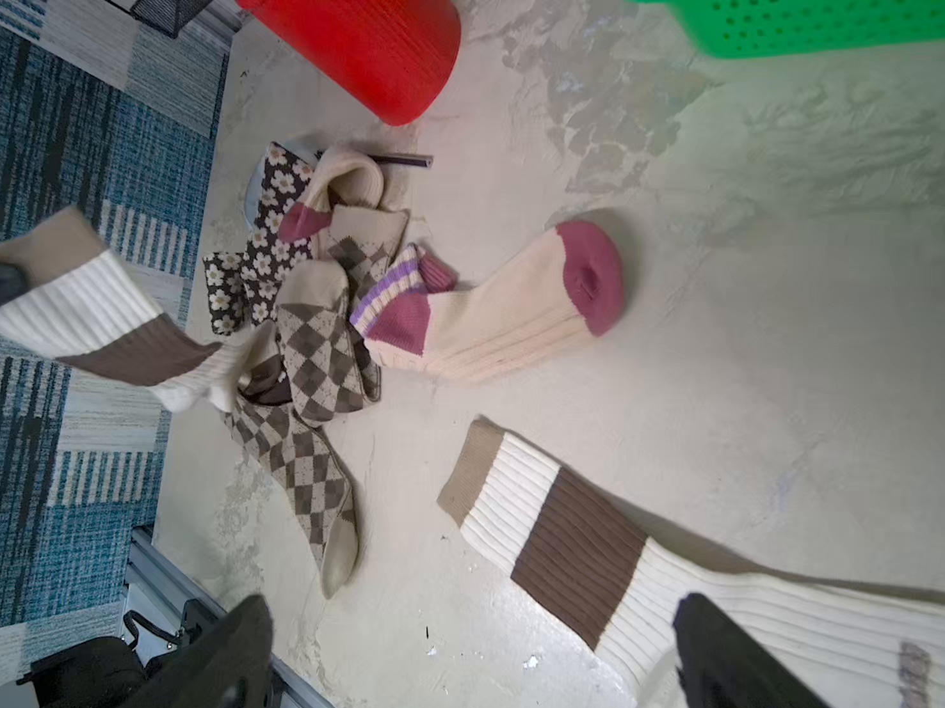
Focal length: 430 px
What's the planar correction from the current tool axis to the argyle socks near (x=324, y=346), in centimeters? Shift 13.2 cm left and 5.4 cm down.
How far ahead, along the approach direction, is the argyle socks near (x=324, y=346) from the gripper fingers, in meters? The argyle socks near (x=324, y=346) is 0.284 m ahead.
